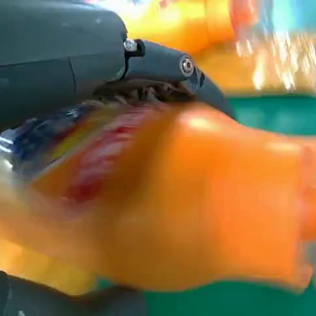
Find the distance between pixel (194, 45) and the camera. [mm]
~297 millimetres.

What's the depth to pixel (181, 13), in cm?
~28.4 centimetres.

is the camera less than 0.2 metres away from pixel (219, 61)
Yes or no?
No.

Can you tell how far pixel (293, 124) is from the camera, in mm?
~214 millimetres.

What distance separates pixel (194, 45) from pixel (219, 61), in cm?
~3.3 centimetres.

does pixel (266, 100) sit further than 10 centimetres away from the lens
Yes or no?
Yes.

